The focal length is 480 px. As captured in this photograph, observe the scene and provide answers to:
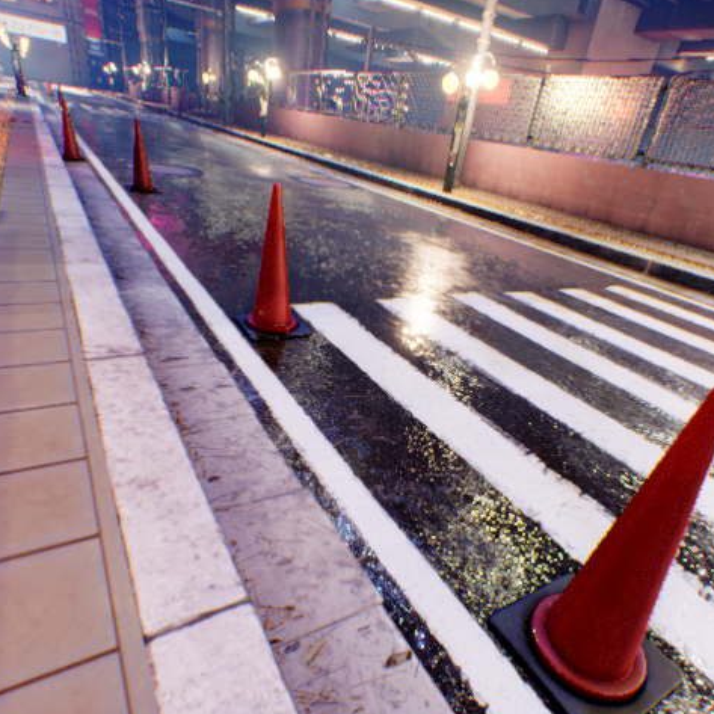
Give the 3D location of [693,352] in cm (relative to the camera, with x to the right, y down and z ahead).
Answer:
(272, -3, 377)

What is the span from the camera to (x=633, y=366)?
11.0ft

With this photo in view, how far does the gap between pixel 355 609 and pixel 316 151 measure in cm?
1684

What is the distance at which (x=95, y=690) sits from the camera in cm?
89

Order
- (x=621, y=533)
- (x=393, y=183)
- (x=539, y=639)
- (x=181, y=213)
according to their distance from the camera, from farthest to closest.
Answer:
(x=393, y=183)
(x=181, y=213)
(x=539, y=639)
(x=621, y=533)

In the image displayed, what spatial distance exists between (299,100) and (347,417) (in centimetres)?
2431

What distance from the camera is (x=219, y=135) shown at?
66.9 feet

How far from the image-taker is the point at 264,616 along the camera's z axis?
1266 millimetres

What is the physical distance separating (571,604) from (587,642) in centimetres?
9

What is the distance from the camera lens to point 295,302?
144 inches

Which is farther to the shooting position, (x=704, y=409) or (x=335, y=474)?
(x=335, y=474)

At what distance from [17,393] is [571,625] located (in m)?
1.94

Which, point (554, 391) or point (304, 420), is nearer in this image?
point (304, 420)

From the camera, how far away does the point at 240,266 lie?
170 inches

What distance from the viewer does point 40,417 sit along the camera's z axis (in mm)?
1659

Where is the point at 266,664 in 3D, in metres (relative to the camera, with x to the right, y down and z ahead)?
(-0.19, 0.64, 0.96)

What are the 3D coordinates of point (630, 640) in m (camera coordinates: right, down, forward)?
(0.68, 0.71, 1.11)

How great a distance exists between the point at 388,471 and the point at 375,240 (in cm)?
452

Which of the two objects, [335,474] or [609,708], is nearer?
[609,708]

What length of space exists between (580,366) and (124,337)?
2.75 meters

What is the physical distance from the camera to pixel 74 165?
26.4ft

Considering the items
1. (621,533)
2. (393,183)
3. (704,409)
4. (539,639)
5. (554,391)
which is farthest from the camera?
(393,183)

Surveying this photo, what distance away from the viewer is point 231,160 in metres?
12.2
